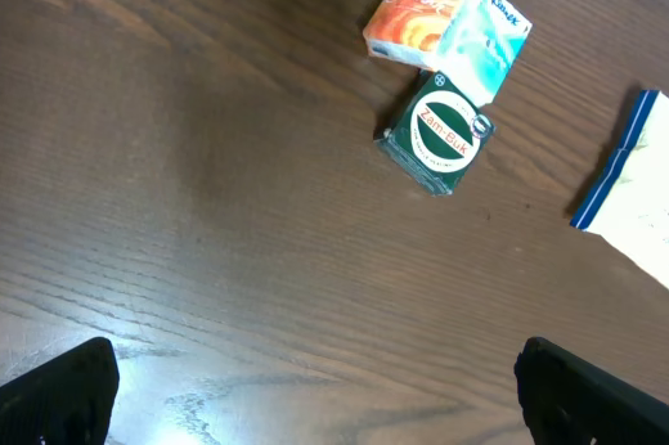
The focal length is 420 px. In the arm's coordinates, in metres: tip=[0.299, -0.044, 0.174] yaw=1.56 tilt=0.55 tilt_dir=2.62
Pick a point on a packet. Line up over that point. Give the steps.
Packet: at (651, 207)
Going straight down, the gripper lands at: (228, 270)
Offset right in the picture ≈ 0.363 m
Offset up in the picture ≈ 0.050 m
Picture right, in the arm's axes = (cos(yaw), sin(yaw)) = (cos(1.56), sin(1.56)) = (0.011, 1.000)
Picture up, in the arm's axes = (-sin(yaw), cos(yaw)) = (-1.000, 0.011)
Move = offset right × picture right + offset up × picture up = 0.363 × (0.011, 1.000) + 0.050 × (-1.000, 0.011) = (-0.046, 0.364) m
Target = tip + move = (0.299, -0.044) + (-0.046, 0.364) = (0.253, 0.320) m
Length of the move = √((-0.046)² + 0.364²) = 0.367 m
Lined up before moving (within 0.02 m)? 0.367 ≥ 0.02, so no
